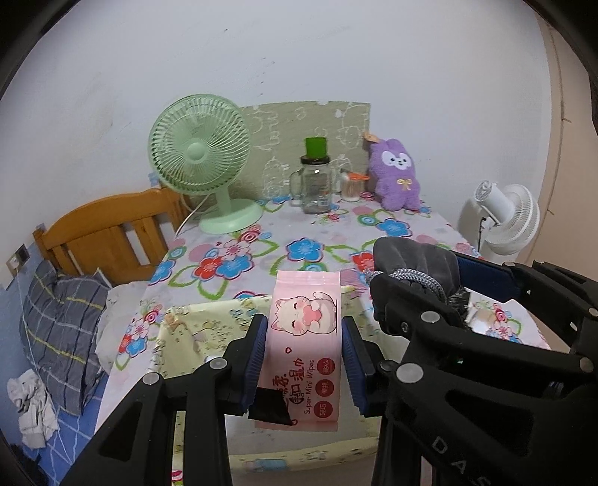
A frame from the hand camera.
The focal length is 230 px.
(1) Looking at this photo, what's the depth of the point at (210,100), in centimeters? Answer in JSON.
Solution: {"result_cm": 32.3}
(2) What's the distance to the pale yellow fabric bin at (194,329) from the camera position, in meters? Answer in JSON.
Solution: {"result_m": 0.227}
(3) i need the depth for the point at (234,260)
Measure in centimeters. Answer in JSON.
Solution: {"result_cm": 44.0}
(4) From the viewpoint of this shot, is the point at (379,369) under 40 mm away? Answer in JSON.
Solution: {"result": false}
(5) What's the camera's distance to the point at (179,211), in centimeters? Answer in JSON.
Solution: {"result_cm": 62.3}
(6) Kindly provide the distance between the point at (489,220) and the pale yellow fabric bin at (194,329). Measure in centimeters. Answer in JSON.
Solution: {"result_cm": 91.2}
